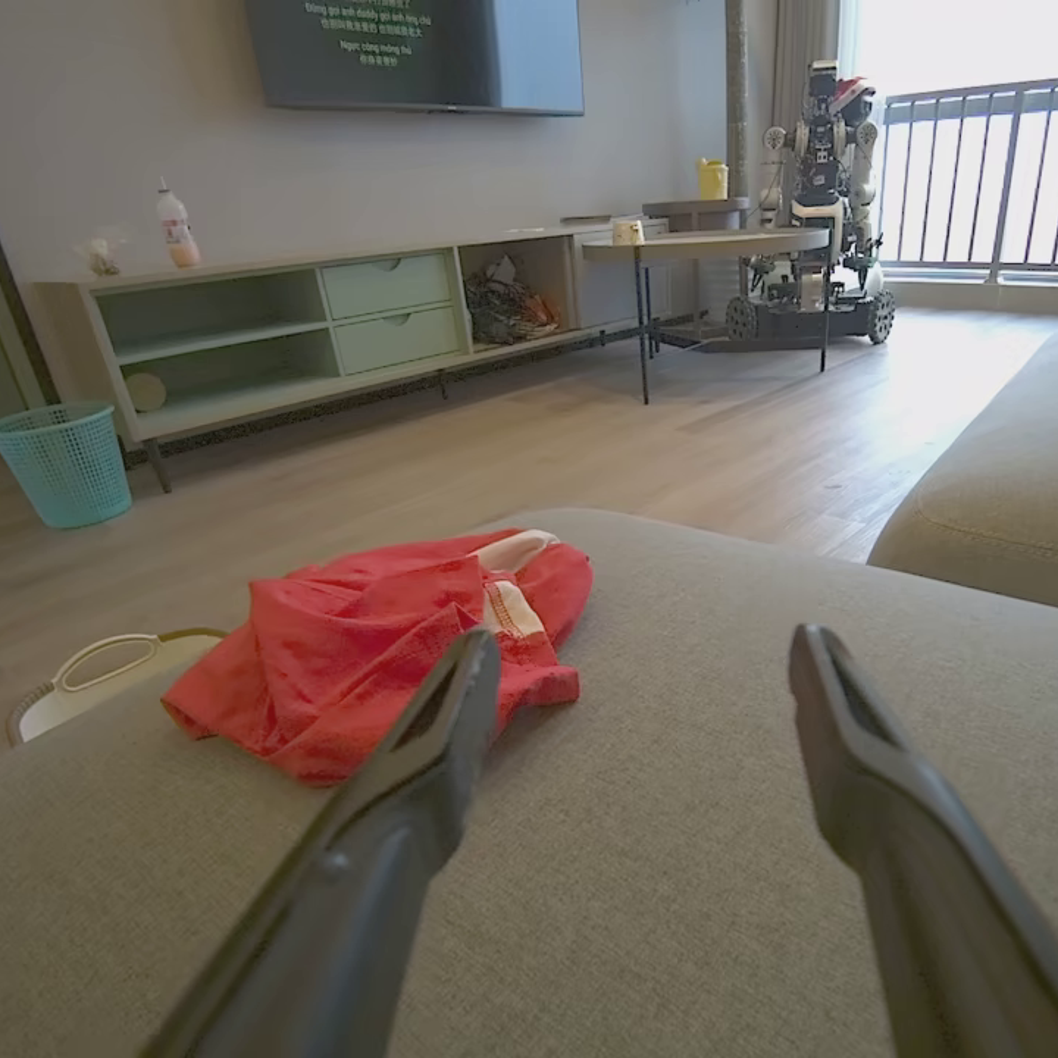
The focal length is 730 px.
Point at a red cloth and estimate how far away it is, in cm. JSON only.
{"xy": [300, 688], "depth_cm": 31.3}
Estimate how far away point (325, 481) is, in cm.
186.5
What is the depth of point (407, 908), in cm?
7.5
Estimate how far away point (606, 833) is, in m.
0.263
